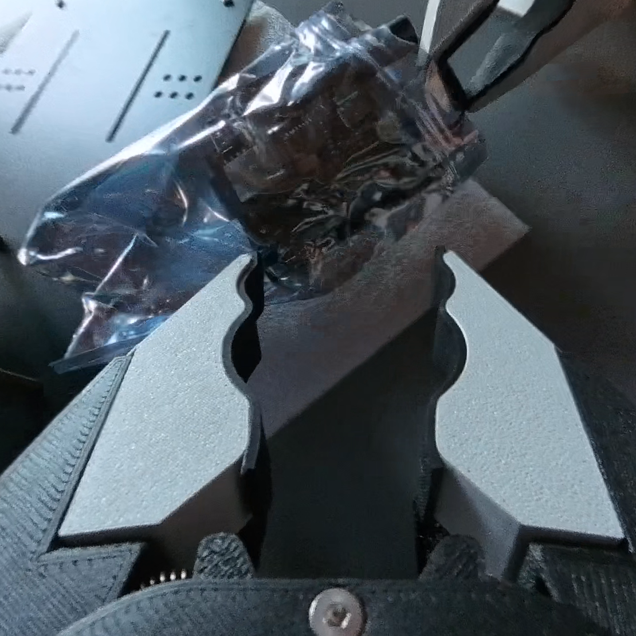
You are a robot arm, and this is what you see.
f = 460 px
(1) What's farther from the viewpoint: the spot at pixel 511,484 or the flat grey metal plate at pixel 123,56? Use a full sentence.
Solution: Of the spot at pixel 511,484 and the flat grey metal plate at pixel 123,56, the one with the larger depth is the flat grey metal plate at pixel 123,56.
(2) Determine the distance from the flat grey metal plate at pixel 123,56 to the spot at pixel 536,378. Use a full sentence.
Solution: The real-world distance between the flat grey metal plate at pixel 123,56 and the spot at pixel 536,378 is approximately 23.7 cm.
(3) which is deeper the dark circuit board at pixel 325,157 or the spot at pixel 4,480
Use a full sentence.
Solution: Given the dark circuit board at pixel 325,157 and the spot at pixel 4,480, the farther one from the lens is the dark circuit board at pixel 325,157.
(4) Distance between the dark circuit board at pixel 325,157 and the grey table at pixel 635,222 please
Use a full sentence.
Solution: The dark circuit board at pixel 325,157 and the grey table at pixel 635,222 sit about 10.4 cm from each other.
(5) I'd like the distance from the camera to the grey table at pixel 635,222. Use a full sentence.
Solution: From the viewpoint of this photo, the grey table at pixel 635,222 is 14.4 cm away.
(6) Compute the depth of the spot at pixel 30,318 in camera coordinates. Tell me briefly.
Solution: The spot at pixel 30,318 sits 17.9 cm from the camera.
